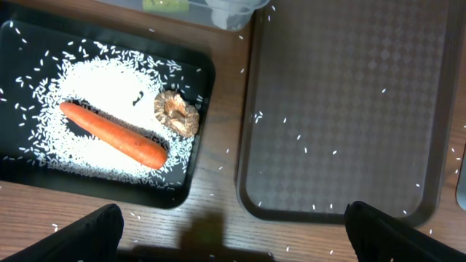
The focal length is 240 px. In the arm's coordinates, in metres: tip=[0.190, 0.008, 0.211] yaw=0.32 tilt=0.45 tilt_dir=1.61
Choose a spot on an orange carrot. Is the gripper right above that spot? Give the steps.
Orange carrot: at (136, 145)
Spot straight below the gripper: (212, 152)
Gap right in the picture ~ -0.089 m
Gap up in the picture ~ 0.011 m
Picture right, in the arm's axes = (cos(yaw), sin(yaw)) = (cos(0.32), sin(0.32)) = (0.949, 0.315)
Picture up, in the arm's axes = (-sin(yaw), cos(yaw)) = (-0.315, 0.949)
Move = gap right * picture right + gap up * picture up = -0.089 * (0.949, 0.315) + 0.011 * (-0.315, 0.949) = (-0.088, -0.018) m
Goal = tip + move = (0.190, 0.008) + (-0.088, -0.018) = (0.102, -0.010) m
Distance to move = sqrt((-0.088)**2 + (-0.018)**2) = 0.090 m
Lined up (within 0.02 m)? 0.090 >= 0.02, so no
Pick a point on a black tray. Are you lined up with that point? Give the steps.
Black tray: at (47, 29)
Spot straight below the gripper: (212, 152)
Gap right in the picture ~ -0.198 m
Gap up in the picture ~ 0.149 m
Picture right, in the arm's axes = (cos(yaw), sin(yaw)) = (cos(0.32), sin(0.32)) = (0.949, 0.315)
Picture up, in the arm's axes = (-sin(yaw), cos(yaw)) = (-0.315, 0.949)
Move = gap right * picture right + gap up * picture up = -0.198 * (0.949, 0.315) + 0.149 * (-0.315, 0.949) = (-0.235, 0.079) m
Goal = tip + move = (0.190, 0.008) + (-0.235, 0.079) = (-0.045, 0.087) m
Distance to move = sqrt((-0.235)**2 + 0.079**2) = 0.248 m
Lined up (within 0.02 m)? 0.248 >= 0.02, so no
